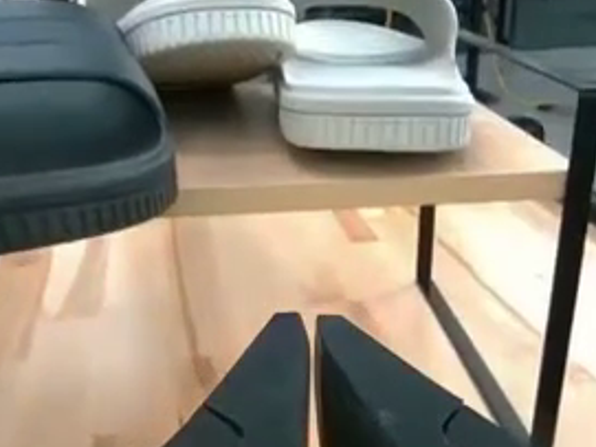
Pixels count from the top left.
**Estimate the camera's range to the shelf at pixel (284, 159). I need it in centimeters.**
30.5 centimetres.

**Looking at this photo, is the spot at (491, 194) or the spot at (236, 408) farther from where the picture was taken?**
The spot at (491, 194).

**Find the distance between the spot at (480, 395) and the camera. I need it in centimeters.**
40.2 centimetres.

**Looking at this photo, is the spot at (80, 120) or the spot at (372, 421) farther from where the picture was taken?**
The spot at (80, 120).

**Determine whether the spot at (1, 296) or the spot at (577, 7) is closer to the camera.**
The spot at (1, 296).

